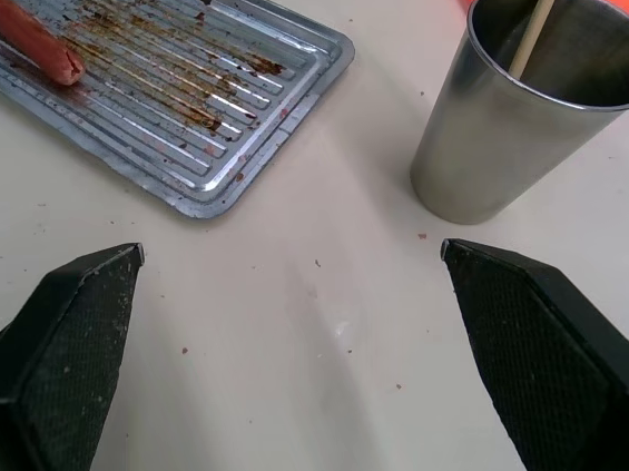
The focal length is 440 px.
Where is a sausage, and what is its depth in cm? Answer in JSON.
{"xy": [18, 27], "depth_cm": 22.2}
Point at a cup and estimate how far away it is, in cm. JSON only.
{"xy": [500, 130], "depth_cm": 15.2}
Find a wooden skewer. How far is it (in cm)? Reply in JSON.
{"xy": [532, 35], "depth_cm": 15.8}
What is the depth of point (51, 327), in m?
0.063
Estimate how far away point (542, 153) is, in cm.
14.9
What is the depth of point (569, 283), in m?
0.071
